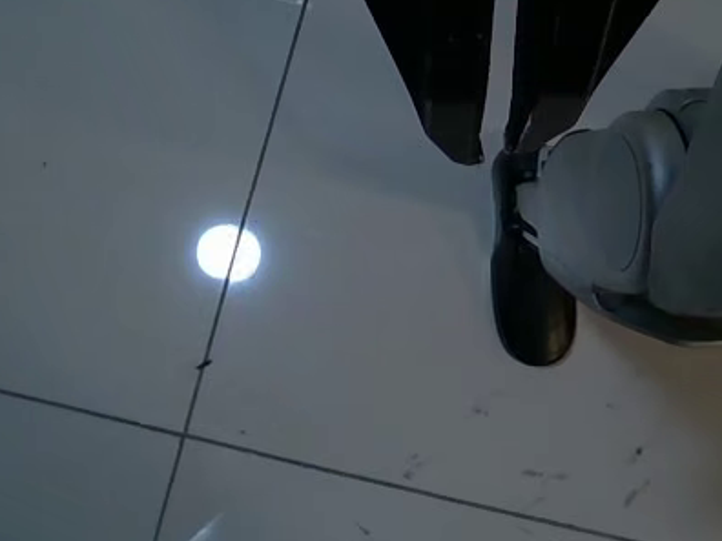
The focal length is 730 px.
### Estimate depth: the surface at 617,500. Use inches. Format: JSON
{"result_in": 23.0}

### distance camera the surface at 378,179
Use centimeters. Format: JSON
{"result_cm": 60.1}

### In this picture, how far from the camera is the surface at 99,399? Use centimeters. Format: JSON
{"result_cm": 59.6}

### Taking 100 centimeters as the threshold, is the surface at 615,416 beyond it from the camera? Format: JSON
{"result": false}

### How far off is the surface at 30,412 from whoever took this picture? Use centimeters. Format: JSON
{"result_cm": 59.6}

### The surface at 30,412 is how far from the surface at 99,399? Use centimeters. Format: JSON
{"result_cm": 5.3}

